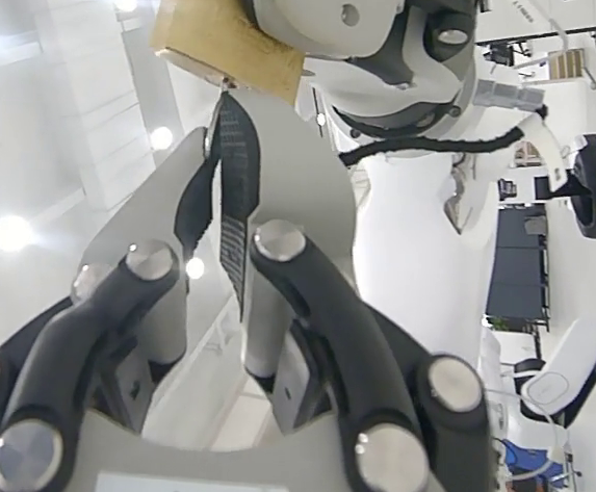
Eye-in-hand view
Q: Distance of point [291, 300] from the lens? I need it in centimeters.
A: 8.4cm
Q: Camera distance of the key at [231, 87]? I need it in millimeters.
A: 113mm
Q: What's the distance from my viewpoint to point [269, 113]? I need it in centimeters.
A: 10.6cm
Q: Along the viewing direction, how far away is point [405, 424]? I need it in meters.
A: 0.072m
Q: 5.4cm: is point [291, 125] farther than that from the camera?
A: Yes
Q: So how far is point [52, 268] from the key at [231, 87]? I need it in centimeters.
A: 375.3cm
